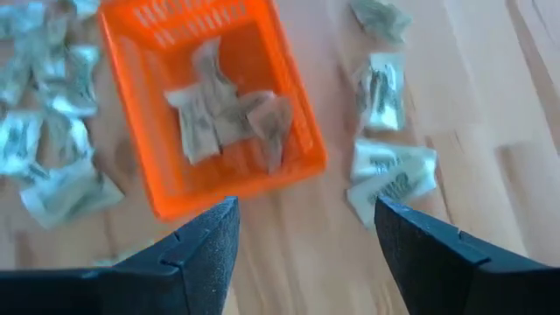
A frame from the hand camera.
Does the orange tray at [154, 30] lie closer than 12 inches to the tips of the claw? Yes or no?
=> Yes.
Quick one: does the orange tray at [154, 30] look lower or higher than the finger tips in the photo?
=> Higher.
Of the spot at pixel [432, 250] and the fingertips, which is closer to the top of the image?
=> The fingertips.
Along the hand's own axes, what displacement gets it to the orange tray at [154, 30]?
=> Left by 4.3 inches; up by 2.8 inches; forward by 5.5 inches.
